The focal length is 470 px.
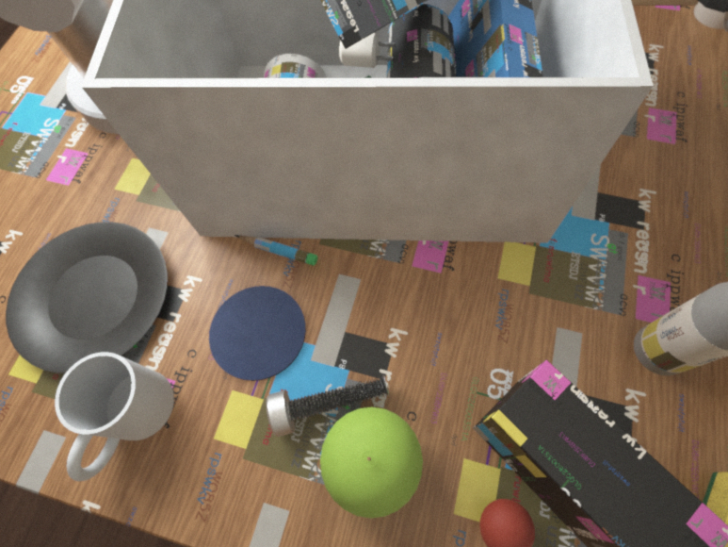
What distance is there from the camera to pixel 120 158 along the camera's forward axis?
0.57 metres

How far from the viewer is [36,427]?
1.480 feet

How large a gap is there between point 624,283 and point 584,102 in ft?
0.78

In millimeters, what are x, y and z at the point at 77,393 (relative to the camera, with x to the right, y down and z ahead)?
(-249, 104, 409)

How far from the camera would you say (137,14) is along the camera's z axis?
0.38 metres

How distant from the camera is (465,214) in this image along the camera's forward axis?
454 millimetres

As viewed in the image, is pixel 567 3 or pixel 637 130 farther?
pixel 637 130

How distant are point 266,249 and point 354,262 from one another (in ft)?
0.32

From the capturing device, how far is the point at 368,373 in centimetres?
45.4

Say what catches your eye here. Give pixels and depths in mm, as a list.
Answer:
- plug (364,52): 423 mm
- marker (281,249): 500 mm
- ball (507,527): 360 mm
- coaster (257,333): 472 mm

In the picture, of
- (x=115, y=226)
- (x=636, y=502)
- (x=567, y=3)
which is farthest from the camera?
(x=115, y=226)

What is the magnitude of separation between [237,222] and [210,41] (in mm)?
211

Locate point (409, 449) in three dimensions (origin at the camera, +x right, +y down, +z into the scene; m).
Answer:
(0.035, 0.136, 0.364)

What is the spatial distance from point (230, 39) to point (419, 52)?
0.940 ft

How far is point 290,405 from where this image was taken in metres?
0.42

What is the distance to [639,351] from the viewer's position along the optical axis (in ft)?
1.45

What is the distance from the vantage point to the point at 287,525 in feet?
1.33

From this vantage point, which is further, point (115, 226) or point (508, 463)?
point (115, 226)
